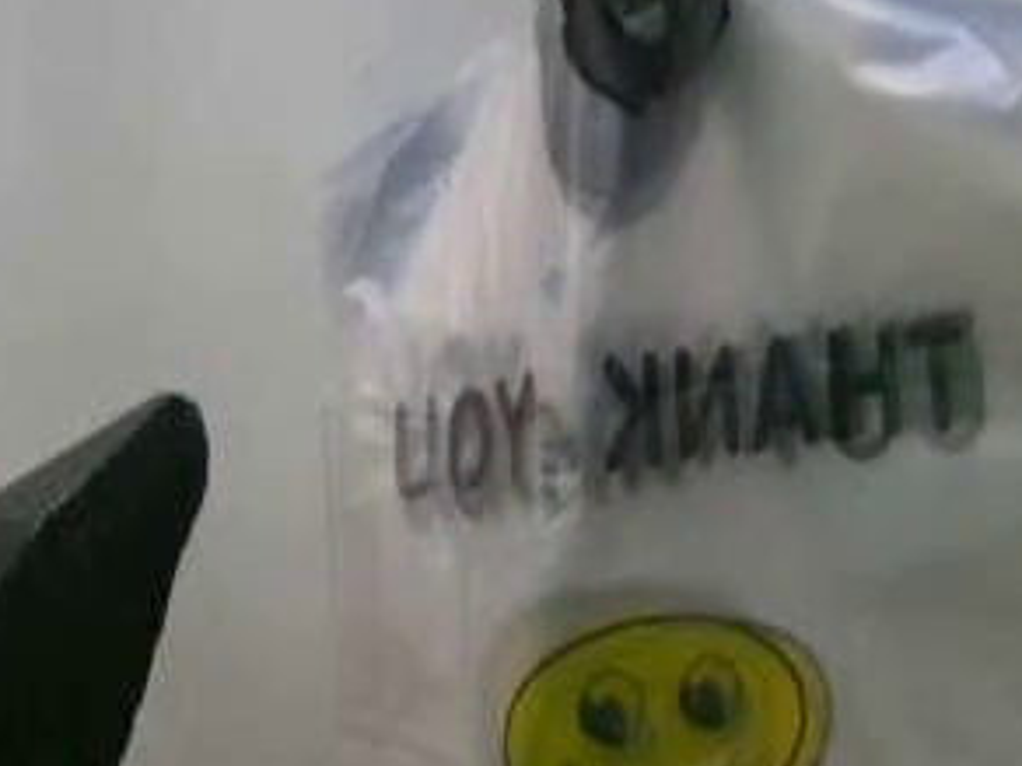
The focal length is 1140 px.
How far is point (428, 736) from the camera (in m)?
0.43
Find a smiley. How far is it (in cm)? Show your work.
Pixel: (663, 736)
Opposite edges: (505, 736), (824, 736)
Apparent size = 824 − 505 = 319 px
Physical size ≈ 10.9 cm
Depth = focal length × physical size ÷ apparent size = 1140 × 10.9 ÷ 319 = 39.0 cm
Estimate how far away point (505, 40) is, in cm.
44.9
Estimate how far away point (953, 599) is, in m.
0.38
